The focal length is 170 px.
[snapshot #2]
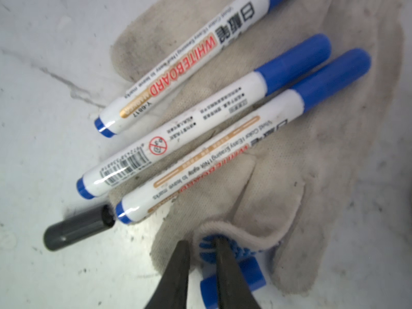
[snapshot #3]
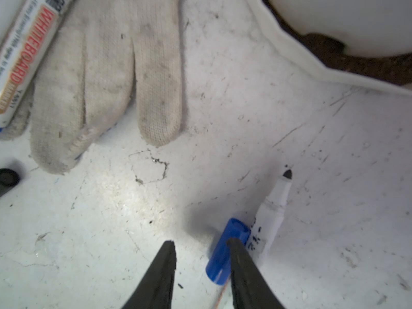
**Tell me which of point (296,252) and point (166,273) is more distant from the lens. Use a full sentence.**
Comparing point (296,252) with point (166,273), the object at greater depth is point (296,252).

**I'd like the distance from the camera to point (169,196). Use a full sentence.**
The distance from the camera to point (169,196) is 10.9 centimetres.

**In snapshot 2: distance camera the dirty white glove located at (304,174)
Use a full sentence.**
From where the picture was taken, the dirty white glove located at (304,174) is about 9.5 centimetres away.

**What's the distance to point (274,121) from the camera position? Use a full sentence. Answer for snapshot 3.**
Point (274,121) appears at a camera distance of 10.0 centimetres.

